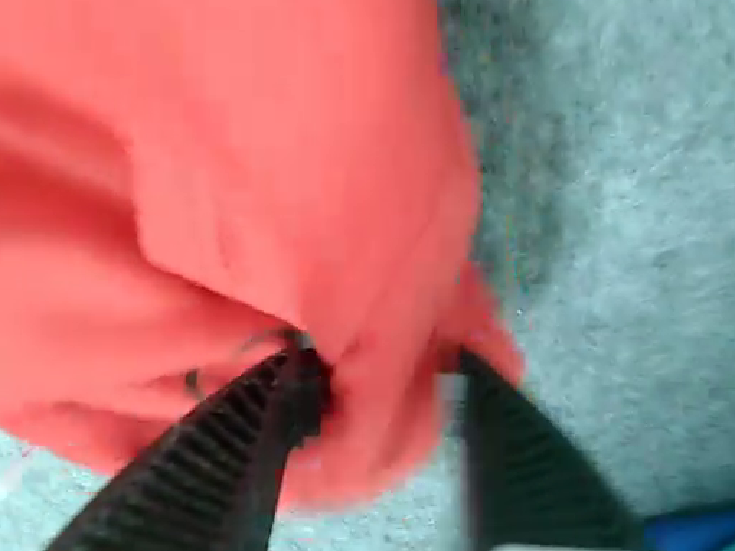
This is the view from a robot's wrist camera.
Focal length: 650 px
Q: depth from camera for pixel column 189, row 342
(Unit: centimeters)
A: Pixel column 189, row 342 sits about 16.2 centimeters away.
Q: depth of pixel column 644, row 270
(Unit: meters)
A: Somewhere near 0.168 meters.
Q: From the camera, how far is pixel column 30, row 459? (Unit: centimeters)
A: 22.8 centimeters from the camera.
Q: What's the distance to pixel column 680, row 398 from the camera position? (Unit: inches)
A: I'd say 7.6 inches.
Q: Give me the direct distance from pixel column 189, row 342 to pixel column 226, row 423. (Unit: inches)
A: Looks like 2.2 inches.
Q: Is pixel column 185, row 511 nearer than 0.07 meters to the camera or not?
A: no
